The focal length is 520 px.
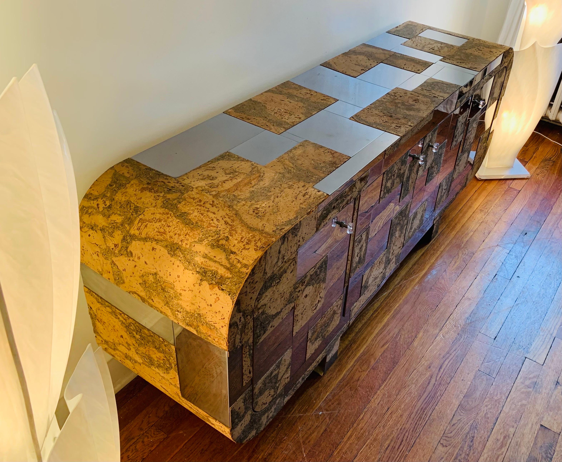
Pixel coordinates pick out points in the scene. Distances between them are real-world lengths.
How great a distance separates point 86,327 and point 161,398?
1.09 ft

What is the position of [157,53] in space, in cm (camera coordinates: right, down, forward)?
(-29, -42, 123)

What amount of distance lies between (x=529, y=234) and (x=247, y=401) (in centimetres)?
164

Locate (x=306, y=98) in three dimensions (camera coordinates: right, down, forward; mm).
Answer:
(77, -395, 1539)

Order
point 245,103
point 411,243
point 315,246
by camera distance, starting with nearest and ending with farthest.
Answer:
point 315,246
point 245,103
point 411,243

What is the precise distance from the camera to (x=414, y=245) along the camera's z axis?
77.3 inches

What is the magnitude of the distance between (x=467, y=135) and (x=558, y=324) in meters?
0.76

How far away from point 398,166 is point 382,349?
2.09ft

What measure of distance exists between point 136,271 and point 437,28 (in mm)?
1715

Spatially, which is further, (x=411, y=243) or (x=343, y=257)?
(x=411, y=243)

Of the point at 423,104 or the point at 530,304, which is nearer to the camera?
the point at 423,104

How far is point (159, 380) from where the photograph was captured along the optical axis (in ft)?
4.09

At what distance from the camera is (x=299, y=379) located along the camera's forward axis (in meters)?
1.42

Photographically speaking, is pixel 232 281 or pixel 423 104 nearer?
pixel 232 281

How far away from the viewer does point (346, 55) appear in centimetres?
182

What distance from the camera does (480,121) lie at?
2.01 m

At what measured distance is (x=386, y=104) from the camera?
1519 millimetres

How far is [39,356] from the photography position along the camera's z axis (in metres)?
0.54

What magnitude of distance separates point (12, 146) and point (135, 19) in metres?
0.81

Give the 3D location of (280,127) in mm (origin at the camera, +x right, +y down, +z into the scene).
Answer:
(-1, -276, 1381)

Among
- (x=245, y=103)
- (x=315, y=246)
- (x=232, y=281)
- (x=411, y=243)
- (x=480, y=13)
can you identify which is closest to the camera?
(x=232, y=281)

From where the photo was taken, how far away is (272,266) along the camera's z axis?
1.03m

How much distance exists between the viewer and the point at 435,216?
6.66 feet
